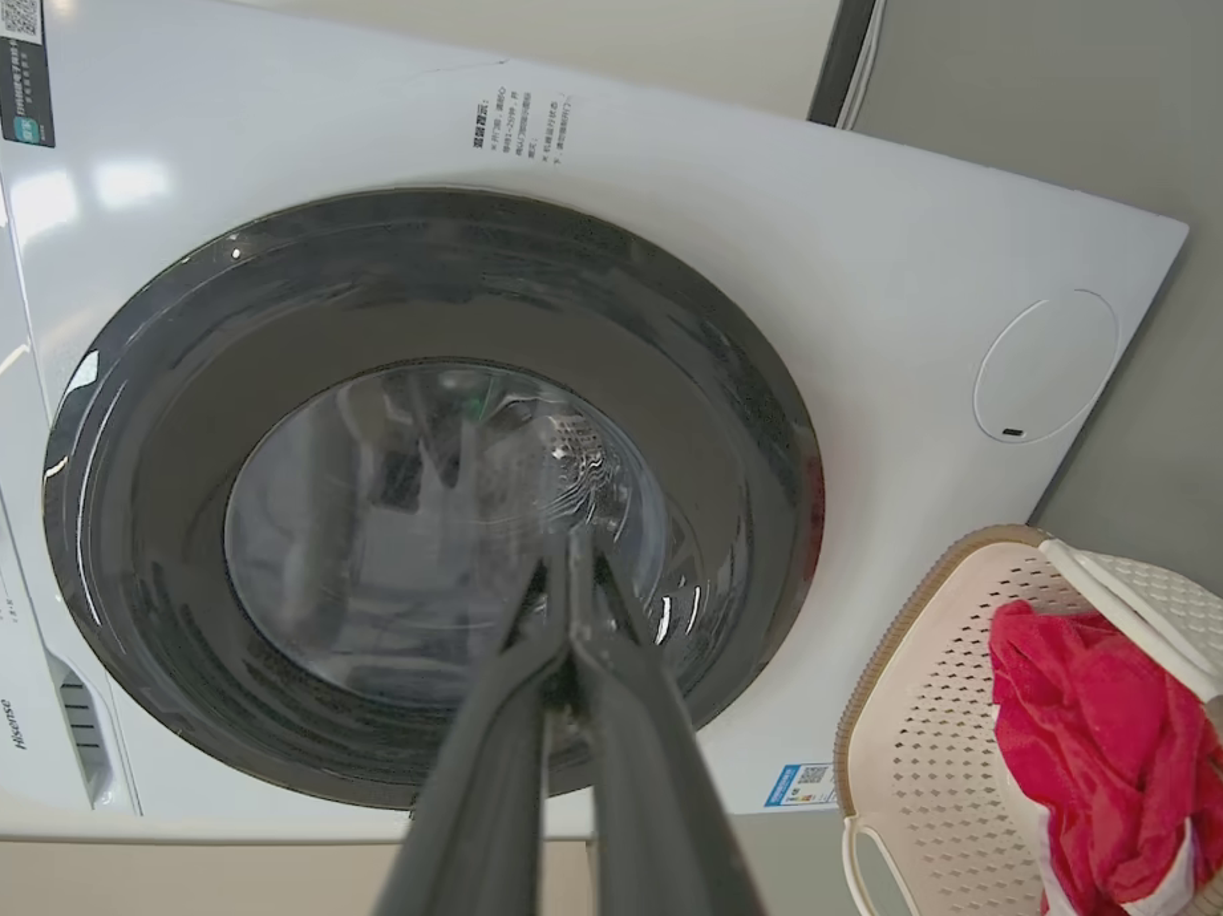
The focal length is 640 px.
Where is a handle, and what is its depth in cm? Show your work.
Position in the image: (1110, 595)
Edges: (1049, 540), (1222, 694)
Apparent size = √((1222 − 1049)² + (694 − 540)²) = 232 px
Physical size ≈ 10.6 cm
Distance from the camera = focal length × physical size / apparent size = 640 × 10.6 / 232 = 29.2 cm
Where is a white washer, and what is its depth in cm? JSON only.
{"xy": [466, 260], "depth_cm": 29.3}
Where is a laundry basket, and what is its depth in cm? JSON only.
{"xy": [920, 767], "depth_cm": 49.4}
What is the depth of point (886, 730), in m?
0.487
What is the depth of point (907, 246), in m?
0.354
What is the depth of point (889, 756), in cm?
49.3
